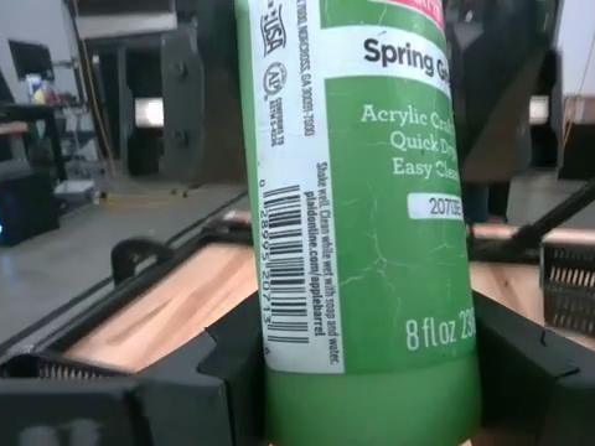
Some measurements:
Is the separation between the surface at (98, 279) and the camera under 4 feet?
nope
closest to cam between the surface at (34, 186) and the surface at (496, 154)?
the surface at (496, 154)
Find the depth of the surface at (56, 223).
11.0 feet
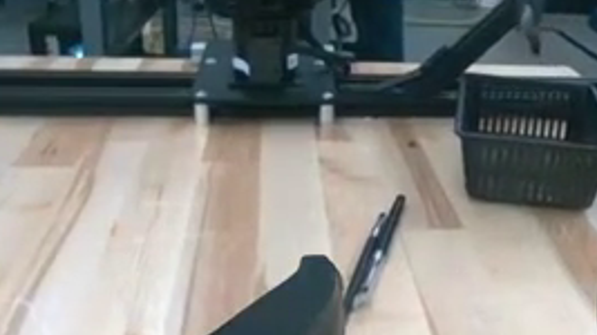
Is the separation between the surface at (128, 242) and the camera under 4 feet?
yep
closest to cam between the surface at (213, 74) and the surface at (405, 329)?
the surface at (405, 329)
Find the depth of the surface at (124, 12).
7.3 feet
